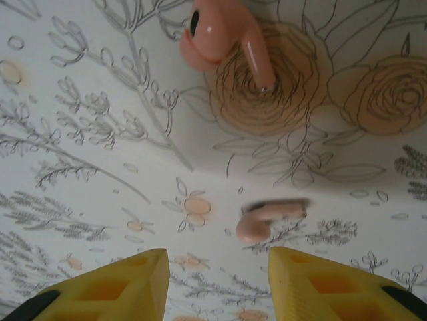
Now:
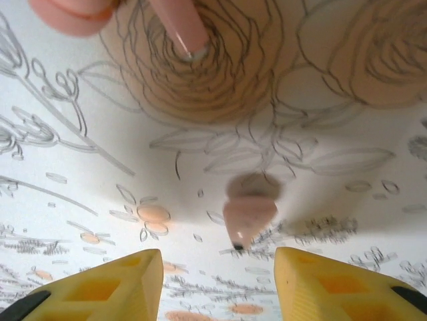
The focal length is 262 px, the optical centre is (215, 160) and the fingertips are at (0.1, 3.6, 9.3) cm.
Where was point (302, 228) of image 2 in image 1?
[314, 228]
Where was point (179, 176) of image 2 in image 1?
[227, 174]
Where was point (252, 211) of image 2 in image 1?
[277, 209]
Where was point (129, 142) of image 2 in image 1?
[198, 144]
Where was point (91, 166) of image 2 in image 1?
[162, 160]
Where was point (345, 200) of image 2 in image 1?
[349, 204]
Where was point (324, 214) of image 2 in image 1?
[332, 216]
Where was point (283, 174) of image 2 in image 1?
[305, 179]
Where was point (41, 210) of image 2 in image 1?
[104, 196]
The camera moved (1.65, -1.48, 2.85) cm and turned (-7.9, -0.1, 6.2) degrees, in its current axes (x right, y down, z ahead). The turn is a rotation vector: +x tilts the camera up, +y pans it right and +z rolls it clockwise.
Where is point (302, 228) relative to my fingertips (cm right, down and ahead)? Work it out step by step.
Same point in image 1: (314, 228)
Lens distortion: small
Without the rotation = (314, 228) rotated by (7.9, 0.1, -6.2) degrees = (317, 180)
Disparity in y = 180 - 228 = -48 px
Pixels from centre = 180 - 160 = 20 px
Depth = (focal length × move down - pixels from centre × move ahead) / disparity = (262 × (-1.48) - 20 × 2.85) / (-48) = (-387.76 - 57) / (-48) = -444.76 / (-48) = 9.3 cm
Right of the camera = (x - centre x) × depth / focal length = (302 - 215) × 9.3 / 262 = 3.1 cm
Down from the camera = (y - centre y) × depth / focal length = (228 - 160) × 9.3 / 262 = 2.4 cm
From the fingertips = (right, down, depth) - fingertips = (3.1, 2.4, 9.3) - (0.1, 3.6, 9.3) = (3.0, -1.2, 0.0) cm
Would the fingertips close on that exact spot? maybe
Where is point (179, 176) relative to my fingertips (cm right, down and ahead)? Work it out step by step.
Same point in image 1: (227, 174)
Lens distortion: small
Without the rotation = (227, 174) rotated by (7.9, 0.1, -6.2) degrees = (227, 136)
Disparity in x = 227 - 179 = 48 px
Pixels from centre = 227 - 215 = 12 px
Depth = (focal length × move right - pixels from centre × move ahead) / disparity = (262 × 1.65 - 12 × 2.85) / 48 = (432.3 - 34.2) / 48 = 398.1 / 48 = 8.3 cm
Right of the camera = (x - centre x) × depth / focal length = (179 - 215) × 8.3 / 262 = -1.1 cm
Down from the camera = (y - centre y) × depth / focal length = (176 - 160) × 8.3 / 262 = 0.5 cm
From the fingertips = (right, down, depth) - fingertips = (-1.1, 0.5, 8.3) - (0.1, 3.6, 9.3) = (-1.2, -3.1, -1.0) cm
Would the fingertips close on that exact spot? no
